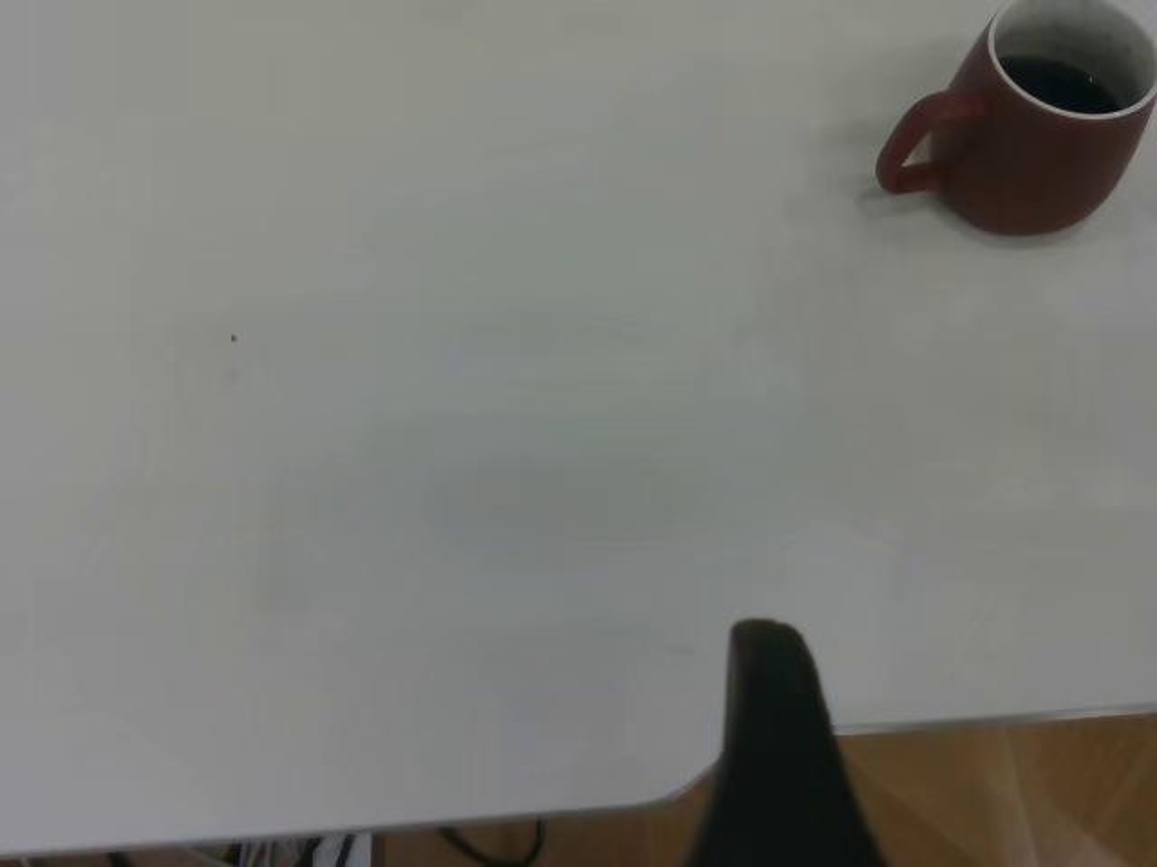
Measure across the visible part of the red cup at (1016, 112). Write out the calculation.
Physical size ≈ 9.7 cm
Endpoints: (961, 62), (1107, 194)
Size in the image = sqrt((1107 - 961)^2 + (194 - 62)^2) = 197 px
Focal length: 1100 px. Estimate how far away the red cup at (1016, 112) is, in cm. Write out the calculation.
Distance = focal length * physical size / size in the image = 1100 * 9.7 / 197 = 54.2 cm
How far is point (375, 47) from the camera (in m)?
0.63
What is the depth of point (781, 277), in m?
0.56
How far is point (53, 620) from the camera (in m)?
0.48
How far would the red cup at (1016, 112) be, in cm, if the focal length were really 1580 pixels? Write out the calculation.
Distance = focal length * physical size / size in the image = 1580 * 9.7 / 197 = 77.8 cm
